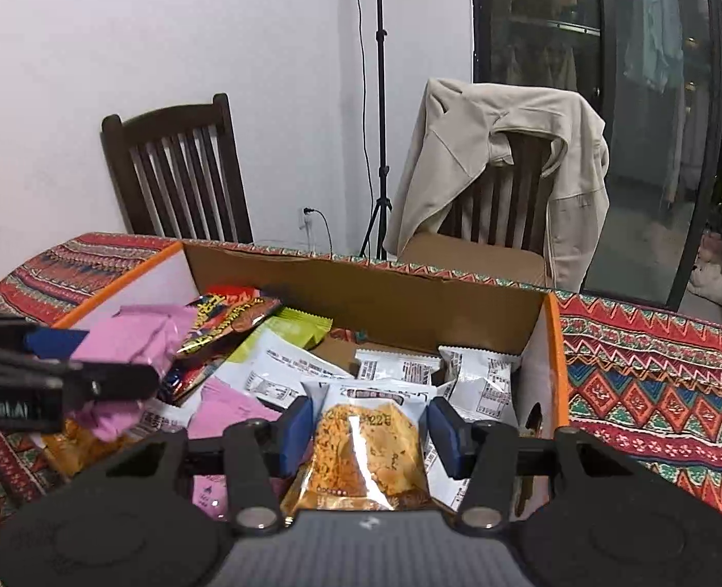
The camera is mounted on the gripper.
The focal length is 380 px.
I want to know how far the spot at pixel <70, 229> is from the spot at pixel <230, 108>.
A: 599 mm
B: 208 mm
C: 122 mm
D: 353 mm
A
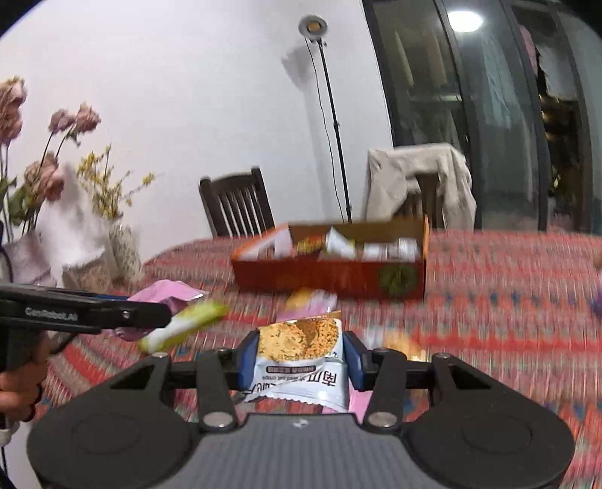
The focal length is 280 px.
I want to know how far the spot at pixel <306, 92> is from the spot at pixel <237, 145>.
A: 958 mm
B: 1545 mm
A
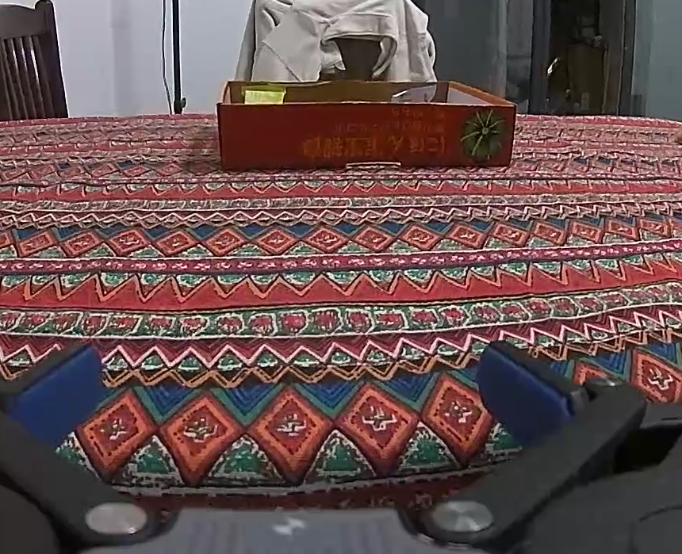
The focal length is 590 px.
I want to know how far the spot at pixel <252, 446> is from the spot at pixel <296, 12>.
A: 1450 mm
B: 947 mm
A
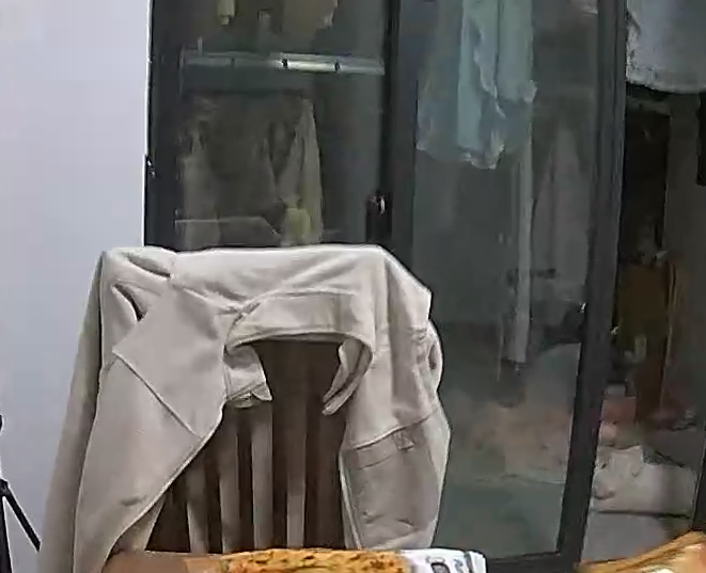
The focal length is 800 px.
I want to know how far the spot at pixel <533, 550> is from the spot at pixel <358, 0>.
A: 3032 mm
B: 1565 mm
B
